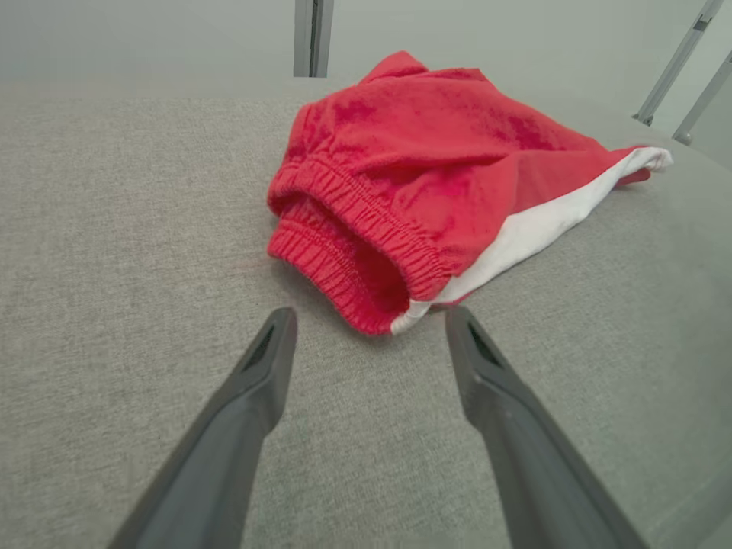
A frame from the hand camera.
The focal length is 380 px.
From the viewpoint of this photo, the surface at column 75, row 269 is 16.0 cm away.
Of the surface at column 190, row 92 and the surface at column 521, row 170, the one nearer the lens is the surface at column 521, row 170.
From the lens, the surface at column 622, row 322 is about 20.1 cm away.
